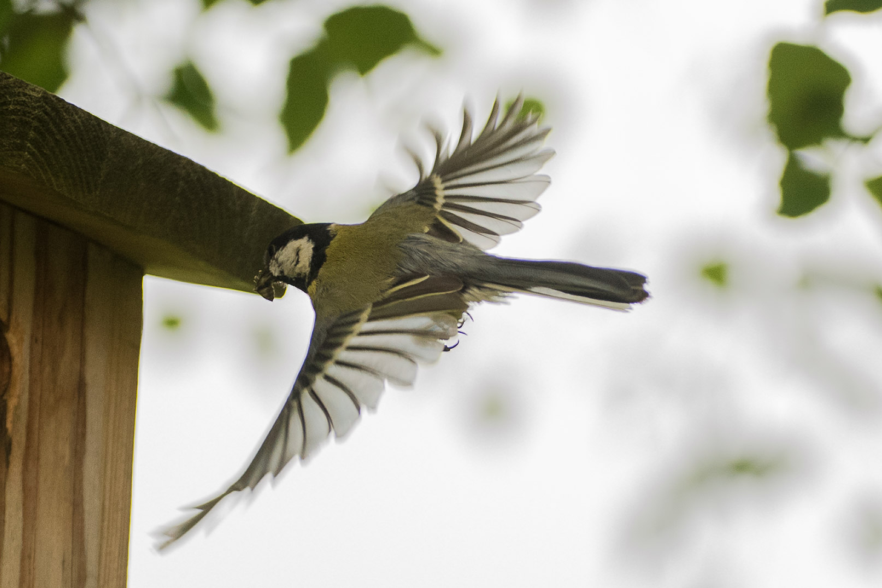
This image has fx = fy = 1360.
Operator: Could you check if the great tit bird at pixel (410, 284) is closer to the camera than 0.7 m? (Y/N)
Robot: Y
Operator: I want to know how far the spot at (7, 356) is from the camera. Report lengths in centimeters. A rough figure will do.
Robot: 48
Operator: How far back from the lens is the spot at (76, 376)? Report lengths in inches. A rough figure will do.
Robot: 20
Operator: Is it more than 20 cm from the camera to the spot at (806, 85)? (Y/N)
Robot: Y
